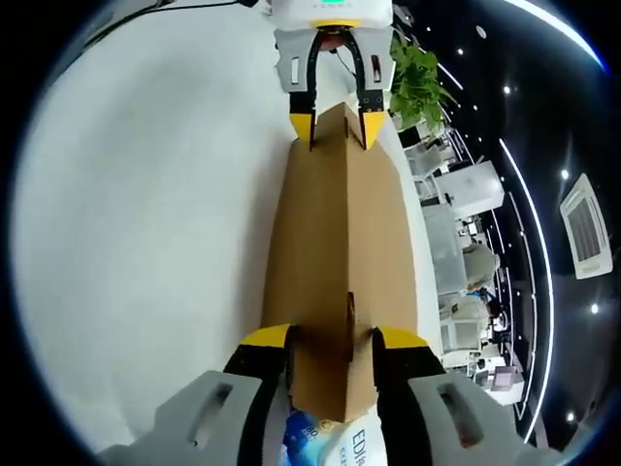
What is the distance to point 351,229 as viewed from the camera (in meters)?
0.13

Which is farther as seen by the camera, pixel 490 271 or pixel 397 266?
pixel 490 271

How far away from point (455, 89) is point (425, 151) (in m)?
3.64

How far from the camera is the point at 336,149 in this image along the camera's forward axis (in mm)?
172

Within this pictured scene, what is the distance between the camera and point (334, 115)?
203 millimetres

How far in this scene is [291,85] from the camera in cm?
14.0

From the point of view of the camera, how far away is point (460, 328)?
1732mm

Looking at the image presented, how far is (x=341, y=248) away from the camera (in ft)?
0.41

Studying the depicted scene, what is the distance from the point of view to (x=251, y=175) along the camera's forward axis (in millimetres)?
204

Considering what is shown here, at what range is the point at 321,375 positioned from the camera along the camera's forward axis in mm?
97

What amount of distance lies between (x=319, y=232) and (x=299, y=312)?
0.06 m

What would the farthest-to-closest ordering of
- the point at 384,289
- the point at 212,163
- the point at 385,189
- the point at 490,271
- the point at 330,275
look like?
1. the point at 490,271
2. the point at 385,189
3. the point at 212,163
4. the point at 384,289
5. the point at 330,275

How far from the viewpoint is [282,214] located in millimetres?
190

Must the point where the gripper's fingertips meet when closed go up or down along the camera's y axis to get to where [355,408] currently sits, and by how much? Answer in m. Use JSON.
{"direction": "down", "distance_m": 0.044}

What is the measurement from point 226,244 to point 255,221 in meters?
0.04

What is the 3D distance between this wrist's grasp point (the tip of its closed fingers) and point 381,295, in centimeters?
3.6

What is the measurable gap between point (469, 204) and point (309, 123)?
502.0 cm

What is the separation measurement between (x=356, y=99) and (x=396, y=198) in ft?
1.97

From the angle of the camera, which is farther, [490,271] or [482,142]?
[482,142]

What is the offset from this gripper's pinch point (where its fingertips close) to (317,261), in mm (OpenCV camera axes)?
(-14, -39, 4)

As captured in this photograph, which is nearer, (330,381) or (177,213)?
(330,381)

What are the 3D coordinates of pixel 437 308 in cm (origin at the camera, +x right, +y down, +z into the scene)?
(53.4, 33.5, 80.9)

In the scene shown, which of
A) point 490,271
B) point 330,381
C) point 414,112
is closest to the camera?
point 330,381

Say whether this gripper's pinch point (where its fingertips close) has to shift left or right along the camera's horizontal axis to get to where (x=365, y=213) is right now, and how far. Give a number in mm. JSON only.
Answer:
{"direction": "right", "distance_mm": 21}

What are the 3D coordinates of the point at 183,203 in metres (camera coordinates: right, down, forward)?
(-0.115, -0.027, 0.140)

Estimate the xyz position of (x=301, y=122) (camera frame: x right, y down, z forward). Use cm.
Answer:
(-2.0, -10.6, 16.9)

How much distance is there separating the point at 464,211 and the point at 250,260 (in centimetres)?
517.6
